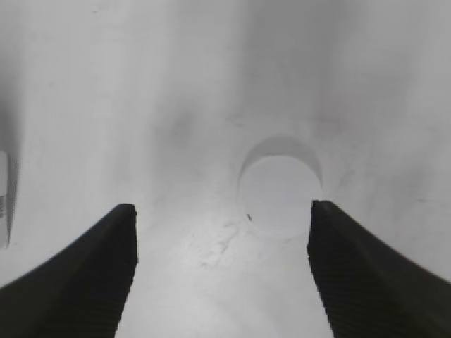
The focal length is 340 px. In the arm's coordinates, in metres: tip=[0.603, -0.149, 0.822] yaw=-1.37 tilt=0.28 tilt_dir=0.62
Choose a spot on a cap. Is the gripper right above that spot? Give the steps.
Cap: at (279, 185)
Where the gripper would land: (231, 200)
Offset right in the picture ≈ 0.021 m
Offset up in the picture ≈ 0.007 m
Picture right, in the arm's axes = (cos(yaw), sin(yaw)) = (cos(-1.37), sin(-1.37)) = (0.199, -0.980)
Picture up, in the arm's axes = (-sin(yaw), cos(yaw)) = (0.980, 0.199)
Move = offset right * picture right + offset up * picture up = 0.021 * (0.199, -0.980) + 0.007 * (0.980, 0.199) = (0.011, -0.019) m
Target = tip + move = (0.603, -0.149) + (0.011, -0.019) = (0.614, -0.168) m
Distance to move = sqrt(0.011^2 + (-0.019)^2) = 0.022 m
Lined up (within 0.02 m)? 0.022 >= 0.02, so no
